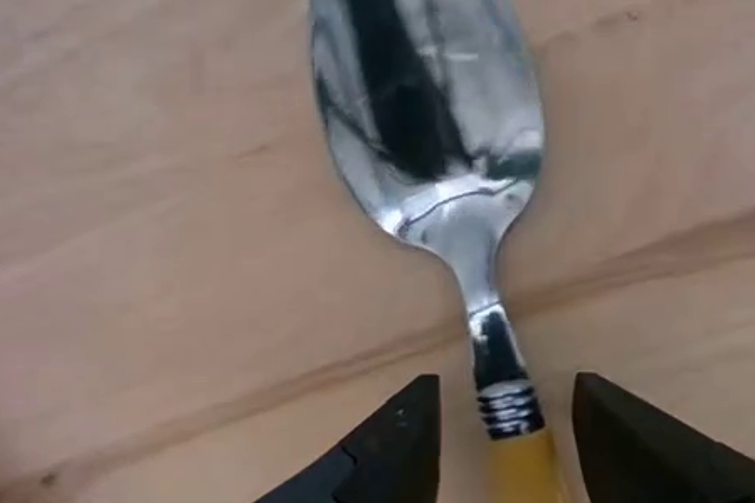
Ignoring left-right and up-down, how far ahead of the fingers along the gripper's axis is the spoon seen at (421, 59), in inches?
0.7 in.
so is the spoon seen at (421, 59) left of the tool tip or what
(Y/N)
Y.
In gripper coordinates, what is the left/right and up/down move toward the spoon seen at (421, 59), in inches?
0.6 in left and 2.5 in up.
